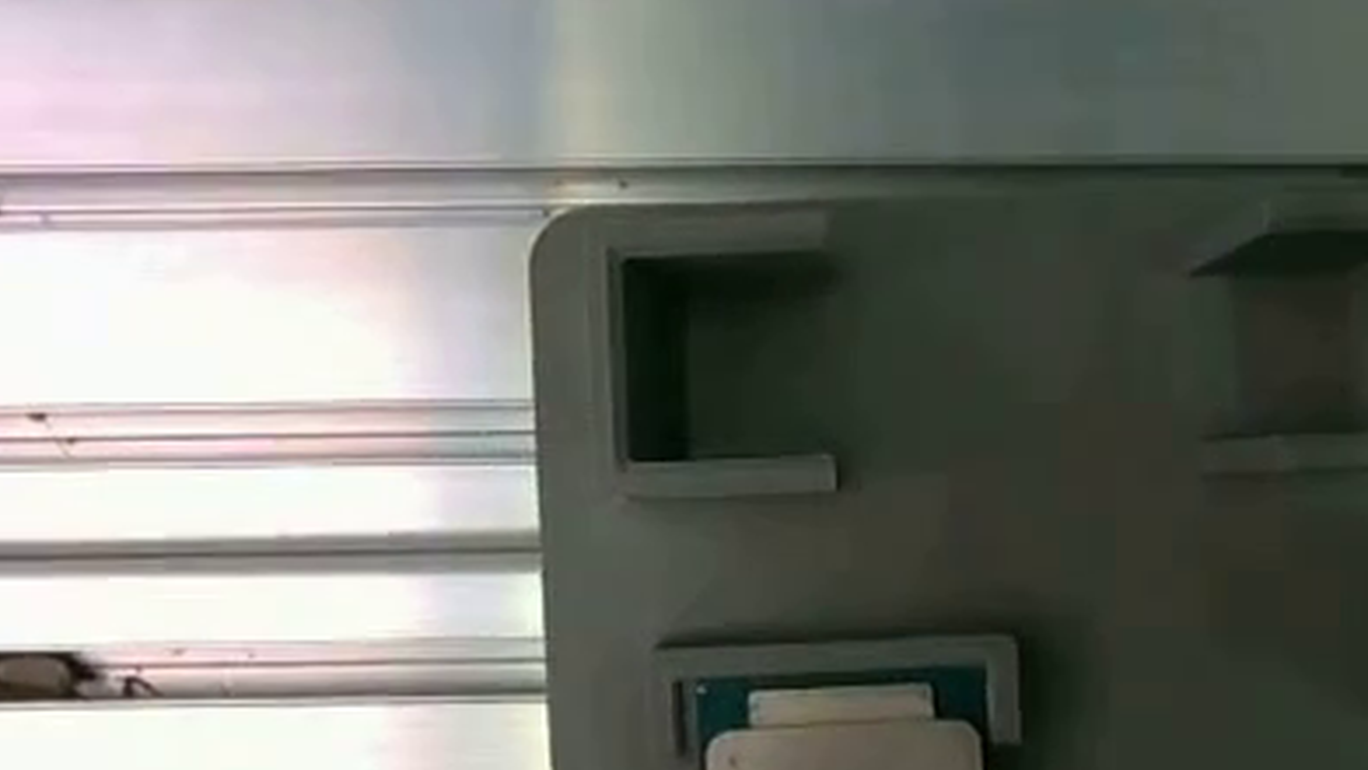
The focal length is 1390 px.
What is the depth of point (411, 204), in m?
0.232
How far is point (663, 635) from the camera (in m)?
0.226
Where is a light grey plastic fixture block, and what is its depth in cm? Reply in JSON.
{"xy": [1362, 299], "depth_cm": 22.2}
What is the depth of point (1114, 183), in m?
0.234
